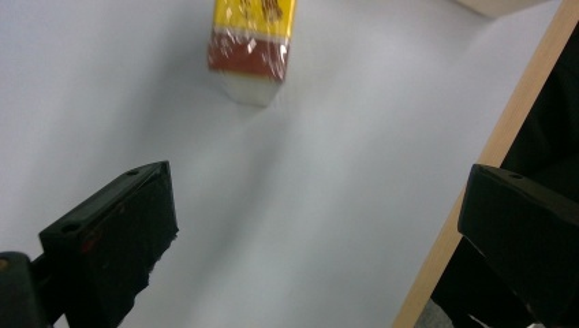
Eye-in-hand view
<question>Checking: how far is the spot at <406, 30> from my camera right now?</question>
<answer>0.207 metres</answer>
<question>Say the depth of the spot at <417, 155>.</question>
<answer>0.219 metres</answer>
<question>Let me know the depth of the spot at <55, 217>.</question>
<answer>0.202 metres</answer>
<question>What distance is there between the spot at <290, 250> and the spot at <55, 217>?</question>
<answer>0.165 metres</answer>
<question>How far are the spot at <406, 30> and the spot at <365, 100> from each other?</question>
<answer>0.056 metres</answer>
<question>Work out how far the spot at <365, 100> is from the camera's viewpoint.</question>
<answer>0.211 metres</answer>
